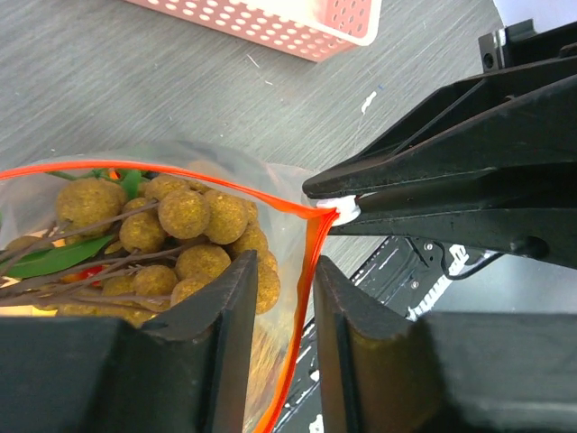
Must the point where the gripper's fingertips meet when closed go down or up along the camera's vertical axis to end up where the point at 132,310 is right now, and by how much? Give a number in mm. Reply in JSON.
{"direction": "down", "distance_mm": 26}

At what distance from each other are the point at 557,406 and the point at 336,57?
1.412ft

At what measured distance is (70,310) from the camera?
16.9 centimetres

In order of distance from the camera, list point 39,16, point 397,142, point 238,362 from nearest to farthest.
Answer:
point 238,362, point 397,142, point 39,16

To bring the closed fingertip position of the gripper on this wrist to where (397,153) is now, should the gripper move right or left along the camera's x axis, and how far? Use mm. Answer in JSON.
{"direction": "right", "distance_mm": 43}

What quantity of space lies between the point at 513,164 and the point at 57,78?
0.340 metres

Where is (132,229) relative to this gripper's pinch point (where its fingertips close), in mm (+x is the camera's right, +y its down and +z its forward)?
(-72, -12, 19)

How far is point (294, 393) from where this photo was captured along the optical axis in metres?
0.415

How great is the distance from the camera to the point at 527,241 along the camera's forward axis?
10.4 centimetres

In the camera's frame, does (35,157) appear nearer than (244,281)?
No

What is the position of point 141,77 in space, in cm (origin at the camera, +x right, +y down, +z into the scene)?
(-13.6, -12.9, 32.2)

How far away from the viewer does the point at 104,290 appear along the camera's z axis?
6.63 inches

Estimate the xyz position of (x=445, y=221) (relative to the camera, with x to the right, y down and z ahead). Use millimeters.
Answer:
(52, 1, 118)

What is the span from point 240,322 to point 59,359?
6.5 cm

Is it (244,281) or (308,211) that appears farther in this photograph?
(308,211)

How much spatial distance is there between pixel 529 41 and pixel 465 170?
0.221ft

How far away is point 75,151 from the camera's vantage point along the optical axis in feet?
0.997

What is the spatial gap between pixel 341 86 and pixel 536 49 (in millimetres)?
299

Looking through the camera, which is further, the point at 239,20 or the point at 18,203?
the point at 239,20

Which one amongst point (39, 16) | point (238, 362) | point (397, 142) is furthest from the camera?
point (39, 16)

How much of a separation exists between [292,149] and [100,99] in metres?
0.192

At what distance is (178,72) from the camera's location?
1.100ft

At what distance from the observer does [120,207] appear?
183 mm

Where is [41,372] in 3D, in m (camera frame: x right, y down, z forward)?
(-0.022, 0.014, 0.031)

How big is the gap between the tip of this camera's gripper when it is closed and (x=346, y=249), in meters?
0.293

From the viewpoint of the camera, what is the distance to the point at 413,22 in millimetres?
453

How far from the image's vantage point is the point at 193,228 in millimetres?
152
